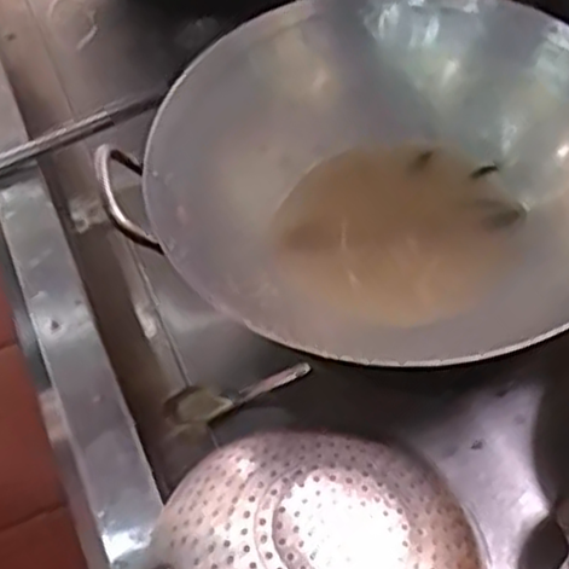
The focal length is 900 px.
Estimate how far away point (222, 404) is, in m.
0.893
